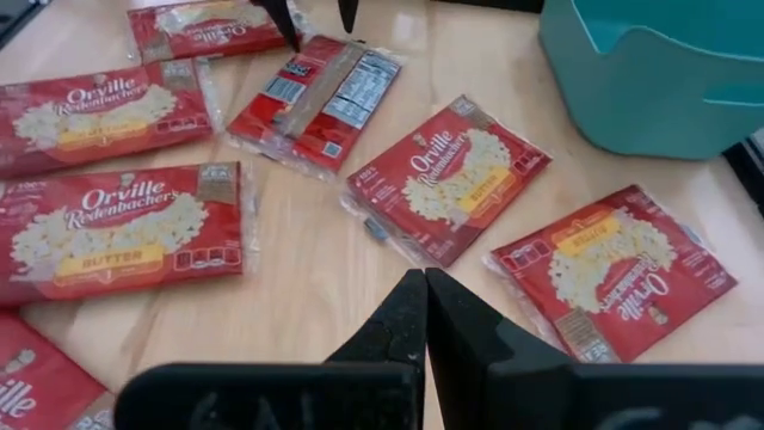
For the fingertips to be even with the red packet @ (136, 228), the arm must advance 14 cm.
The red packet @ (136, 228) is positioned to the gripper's left.
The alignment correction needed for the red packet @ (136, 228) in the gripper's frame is 18 cm to the left and 4 cm down.
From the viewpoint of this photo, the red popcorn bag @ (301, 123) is 34 cm away.
